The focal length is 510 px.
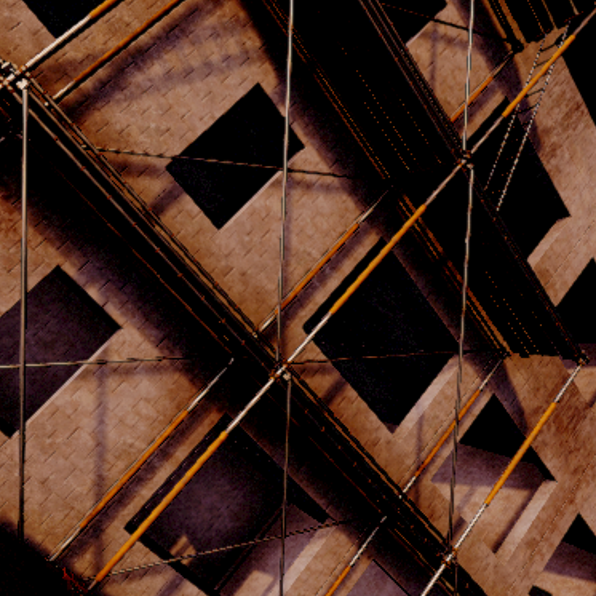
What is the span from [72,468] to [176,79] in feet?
18.1

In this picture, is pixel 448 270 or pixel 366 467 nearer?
pixel 366 467

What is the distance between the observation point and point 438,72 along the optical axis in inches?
384

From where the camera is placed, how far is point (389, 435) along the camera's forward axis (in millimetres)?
9019

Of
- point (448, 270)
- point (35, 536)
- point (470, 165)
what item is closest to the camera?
point (35, 536)

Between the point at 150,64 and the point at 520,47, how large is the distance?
6972 mm

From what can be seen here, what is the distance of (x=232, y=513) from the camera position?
15897 millimetres

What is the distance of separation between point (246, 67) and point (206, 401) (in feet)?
16.2

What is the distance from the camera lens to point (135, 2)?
712cm

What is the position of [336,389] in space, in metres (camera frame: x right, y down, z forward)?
(0.61, 1.55, 8.50)

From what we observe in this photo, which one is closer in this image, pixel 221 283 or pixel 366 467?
pixel 366 467

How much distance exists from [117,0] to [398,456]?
25.6 feet

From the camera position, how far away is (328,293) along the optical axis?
8485 millimetres

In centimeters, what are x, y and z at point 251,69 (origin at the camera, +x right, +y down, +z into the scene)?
(-73, -331, 794)

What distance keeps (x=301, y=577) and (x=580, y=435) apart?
729cm

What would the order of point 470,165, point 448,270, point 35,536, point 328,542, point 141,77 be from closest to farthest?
point 35,536
point 141,77
point 470,165
point 328,542
point 448,270

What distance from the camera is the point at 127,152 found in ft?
22.3

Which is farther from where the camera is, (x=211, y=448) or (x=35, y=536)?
(x=35, y=536)

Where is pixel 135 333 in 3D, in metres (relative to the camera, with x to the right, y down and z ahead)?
(-2.27, 0.50, 6.89)

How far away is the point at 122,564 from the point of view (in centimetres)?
664

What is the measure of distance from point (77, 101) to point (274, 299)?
3781 mm

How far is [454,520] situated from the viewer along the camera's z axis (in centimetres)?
975

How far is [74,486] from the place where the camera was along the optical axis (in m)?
6.38
